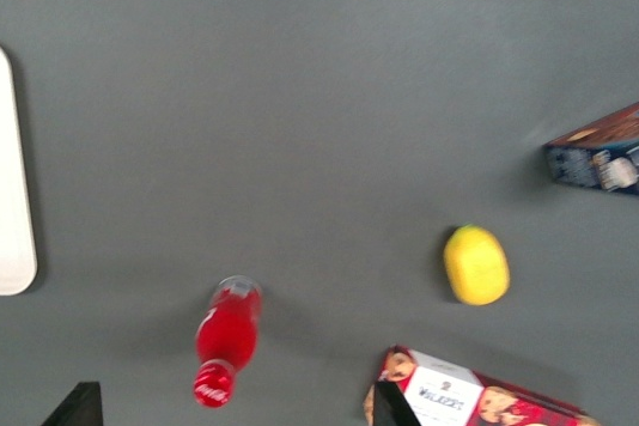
I need the approach-axis distance from the fingertips to the bottle located at (229, 339).
21.4 centimeters
Relative to my gripper, is the bottle located at (229, 339) on the left or the right?
Left
